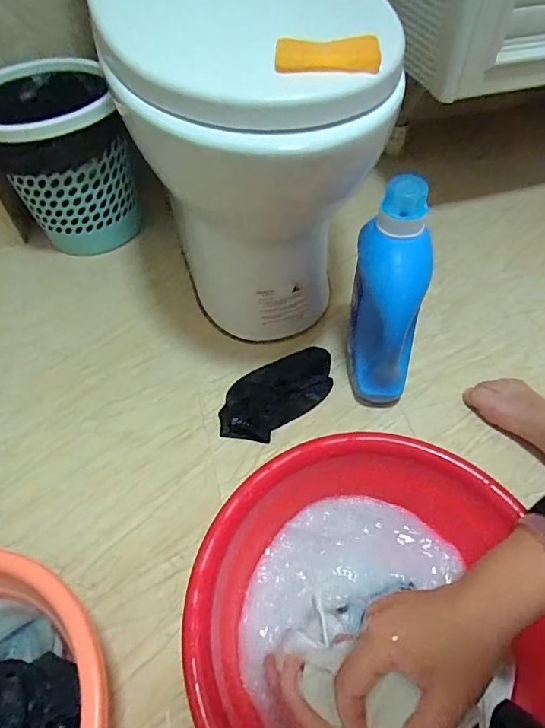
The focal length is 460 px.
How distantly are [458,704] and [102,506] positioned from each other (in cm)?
49.8

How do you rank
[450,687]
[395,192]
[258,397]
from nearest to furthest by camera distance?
[450,687]
[395,192]
[258,397]

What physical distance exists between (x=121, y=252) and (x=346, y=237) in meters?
0.453

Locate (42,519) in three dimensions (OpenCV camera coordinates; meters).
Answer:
(-0.311, 0.211, 0.624)

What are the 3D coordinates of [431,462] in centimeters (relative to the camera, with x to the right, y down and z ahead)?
(18.5, 11.4, 52.4)

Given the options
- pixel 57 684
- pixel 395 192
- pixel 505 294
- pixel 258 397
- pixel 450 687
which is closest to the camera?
pixel 450 687

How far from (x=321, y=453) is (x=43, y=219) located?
0.693 meters

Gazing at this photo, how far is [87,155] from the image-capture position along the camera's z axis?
0.787 m

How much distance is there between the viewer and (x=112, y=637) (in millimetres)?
529

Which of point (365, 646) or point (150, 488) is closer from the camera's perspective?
point (365, 646)

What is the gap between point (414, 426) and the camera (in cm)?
68.0

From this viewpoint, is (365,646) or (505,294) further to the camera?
(505,294)

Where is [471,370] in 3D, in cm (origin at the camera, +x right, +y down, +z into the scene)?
(32.7, 1.0, 74.0)

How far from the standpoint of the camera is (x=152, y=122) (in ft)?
1.543

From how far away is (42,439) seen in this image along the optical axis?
0.697 meters

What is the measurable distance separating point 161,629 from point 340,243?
732 mm

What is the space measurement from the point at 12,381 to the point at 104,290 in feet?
0.755

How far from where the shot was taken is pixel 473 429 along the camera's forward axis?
0.672 m

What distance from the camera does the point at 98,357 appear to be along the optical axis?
31.03 inches

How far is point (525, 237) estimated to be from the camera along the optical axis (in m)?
0.901

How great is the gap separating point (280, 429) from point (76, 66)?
731 mm

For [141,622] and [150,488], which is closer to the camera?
[141,622]

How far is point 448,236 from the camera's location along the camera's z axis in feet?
2.986
